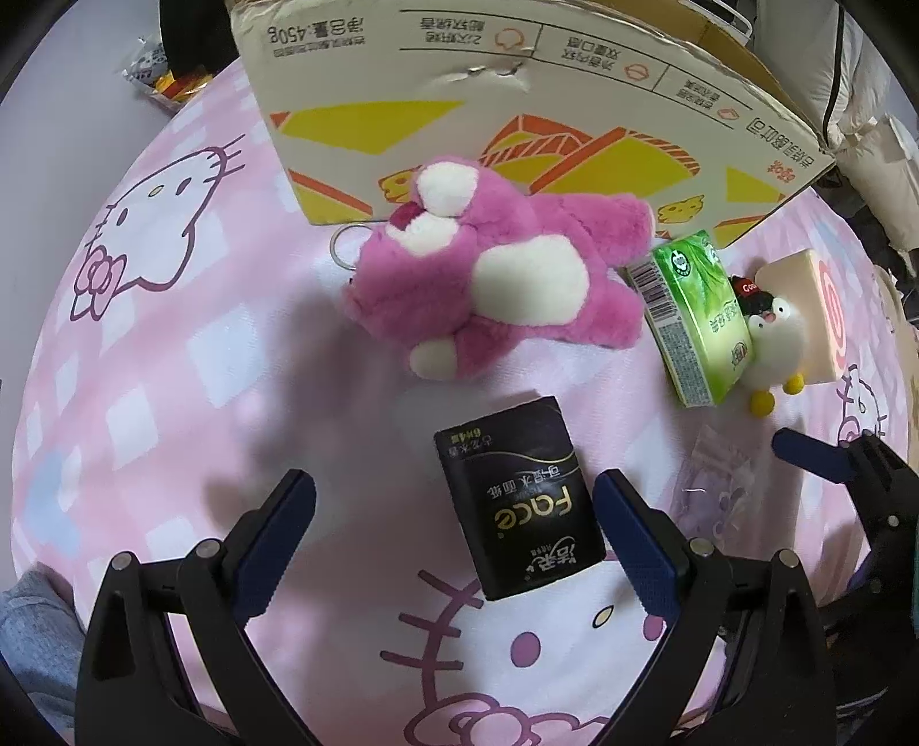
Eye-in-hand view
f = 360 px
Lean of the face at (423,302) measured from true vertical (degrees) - 53 degrees
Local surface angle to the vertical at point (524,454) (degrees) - 80 degrees
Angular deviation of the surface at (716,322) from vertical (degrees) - 81 degrees
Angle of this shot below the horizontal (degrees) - 76 degrees
